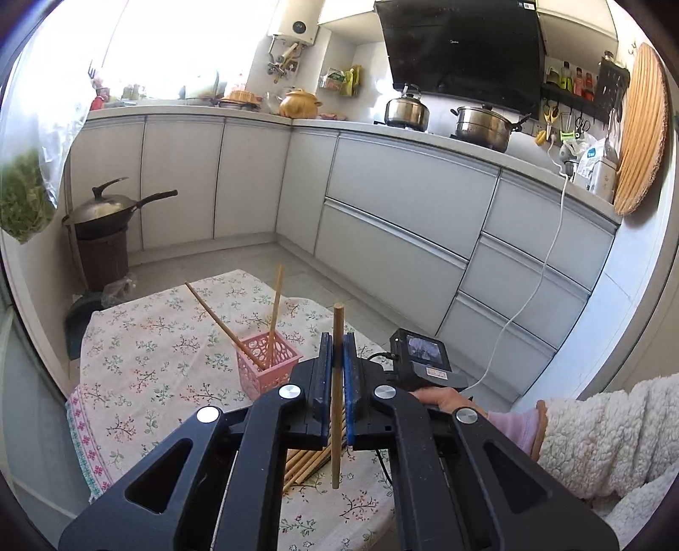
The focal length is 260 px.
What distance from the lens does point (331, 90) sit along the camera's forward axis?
4.963 feet

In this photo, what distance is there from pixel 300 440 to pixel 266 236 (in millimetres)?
1600

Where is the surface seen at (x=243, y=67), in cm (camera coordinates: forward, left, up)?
(131.1, 67.9, 148.6)

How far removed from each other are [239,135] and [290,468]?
1.353 meters

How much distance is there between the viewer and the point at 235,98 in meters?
1.138

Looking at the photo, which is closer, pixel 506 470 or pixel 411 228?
pixel 506 470

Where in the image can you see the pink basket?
[268,365]

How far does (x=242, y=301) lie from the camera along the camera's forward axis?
0.597 metres

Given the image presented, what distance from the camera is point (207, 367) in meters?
0.408

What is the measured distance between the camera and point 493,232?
71.8cm

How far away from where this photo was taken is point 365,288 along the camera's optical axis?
1.161 metres

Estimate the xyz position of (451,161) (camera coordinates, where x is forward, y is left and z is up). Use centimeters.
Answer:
(76.2, -37.4, 39.0)

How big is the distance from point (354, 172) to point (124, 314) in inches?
39.06

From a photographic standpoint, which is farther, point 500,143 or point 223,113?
point 223,113

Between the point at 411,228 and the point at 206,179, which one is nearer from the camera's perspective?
the point at 411,228

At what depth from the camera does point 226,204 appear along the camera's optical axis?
126.3 cm

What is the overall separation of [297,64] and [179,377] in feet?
7.004

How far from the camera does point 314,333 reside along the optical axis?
564mm
